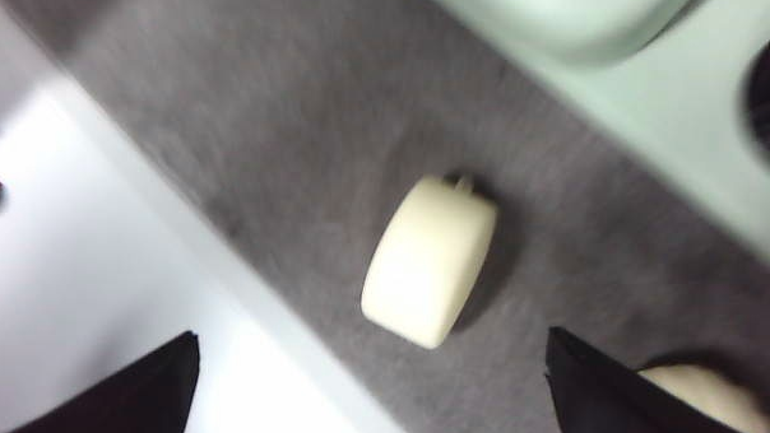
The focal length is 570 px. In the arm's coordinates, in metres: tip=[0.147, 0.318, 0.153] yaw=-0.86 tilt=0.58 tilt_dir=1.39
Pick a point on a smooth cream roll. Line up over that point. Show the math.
Smooth cream roll: at (428, 260)
Where the gripper would land: (486, 302)
Gap right in the picture ≈ -0.012 m
Gap up in the picture ≈ 0.018 m
Picture right, in the arm's axes = (cos(yaw), sin(yaw)) = (cos(-0.86), sin(-0.86)) = (0.652, -0.758)
Picture up, in the arm's axes = (-sin(yaw), cos(yaw)) = (0.758, 0.652)
Move = gap right × picture right + gap up × picture up = -0.012 × (0.652, -0.758) + 0.018 × (0.758, 0.652) = (0.006, 0.021) m
Goal = tip + move = (0.147, 0.318) + (0.006, 0.021) = (0.153, 0.339) m
Distance to move = √(0.006² + 0.021²) = 0.022 m
Lined up already (within 0.02 m)? 0.022 ≥ 0.02, so no
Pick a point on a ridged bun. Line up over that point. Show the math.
Ridged bun: at (706, 396)
Where the gripper would land: (486, 302)
Gap right in the picture ≈ 0.076 m
Gap up in the picture ≈ -0.026 m
Picture right, in the arm's axes = (cos(yaw), sin(yaw)) = (cos(-0.86), sin(-0.86)) = (0.652, -0.758)
Picture up, in the arm's axes = (-sin(yaw), cos(yaw)) = (0.758, 0.652)
Move = gap right × picture right + gap up × picture up = 0.076 × (0.652, -0.758) + (-0.026) × (0.758, 0.652) = (0.030, -0.075) m
Goal = tip + move = (0.147, 0.318) + (0.030, -0.075) = (0.177, 0.243) m
Distance to move = √(0.030² + (-0.075)²) = 0.081 m
Lined up already (within 0.02 m)? 0.081 ≥ 0.02, so no
